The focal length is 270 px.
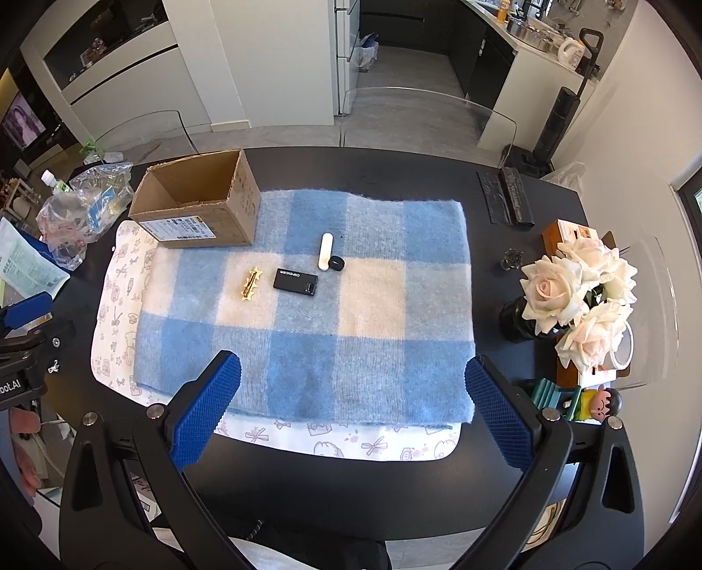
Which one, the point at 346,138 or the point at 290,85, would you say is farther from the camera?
the point at 346,138

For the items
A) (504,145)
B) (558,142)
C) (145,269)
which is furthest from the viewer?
(504,145)

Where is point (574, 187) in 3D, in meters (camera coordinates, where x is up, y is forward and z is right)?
(0.528, 1.062, 1.266)

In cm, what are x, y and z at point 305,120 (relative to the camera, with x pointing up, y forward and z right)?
(107.3, 156.0, -30.5)

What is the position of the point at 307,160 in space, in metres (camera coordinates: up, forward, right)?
(0.261, 0.538, -0.093)

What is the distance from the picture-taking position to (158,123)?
4.617 feet

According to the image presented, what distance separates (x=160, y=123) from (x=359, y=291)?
214.9cm

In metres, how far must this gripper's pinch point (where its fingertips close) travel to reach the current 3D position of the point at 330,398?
0.28

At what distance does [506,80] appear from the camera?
38.57 inches

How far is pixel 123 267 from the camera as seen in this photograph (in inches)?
18.03

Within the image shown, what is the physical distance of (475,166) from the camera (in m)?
0.54

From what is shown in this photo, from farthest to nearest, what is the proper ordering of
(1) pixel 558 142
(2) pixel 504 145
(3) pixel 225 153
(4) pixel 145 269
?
(2) pixel 504 145 > (1) pixel 558 142 > (4) pixel 145 269 > (3) pixel 225 153

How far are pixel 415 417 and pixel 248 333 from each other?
0.29 meters

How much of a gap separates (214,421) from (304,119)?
1.87m

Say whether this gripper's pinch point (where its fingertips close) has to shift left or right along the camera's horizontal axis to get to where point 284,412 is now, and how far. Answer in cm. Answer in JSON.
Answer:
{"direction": "left", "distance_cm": 9.9}

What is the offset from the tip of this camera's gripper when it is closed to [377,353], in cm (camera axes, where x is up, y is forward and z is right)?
(-7.3, 27.0, 4.0)

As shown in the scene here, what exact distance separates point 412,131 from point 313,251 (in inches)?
60.63

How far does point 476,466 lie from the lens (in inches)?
13.52

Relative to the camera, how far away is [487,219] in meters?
0.49

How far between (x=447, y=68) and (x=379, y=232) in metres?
2.64

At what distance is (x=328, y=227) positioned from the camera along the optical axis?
471 millimetres

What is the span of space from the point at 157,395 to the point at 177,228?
0.31 metres

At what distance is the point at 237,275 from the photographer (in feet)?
1.43

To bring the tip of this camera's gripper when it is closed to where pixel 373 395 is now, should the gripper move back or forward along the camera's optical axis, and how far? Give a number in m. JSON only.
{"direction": "forward", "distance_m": 0.246}

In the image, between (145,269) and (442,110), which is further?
(442,110)

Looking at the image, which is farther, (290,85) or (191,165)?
(290,85)

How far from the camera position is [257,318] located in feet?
1.36
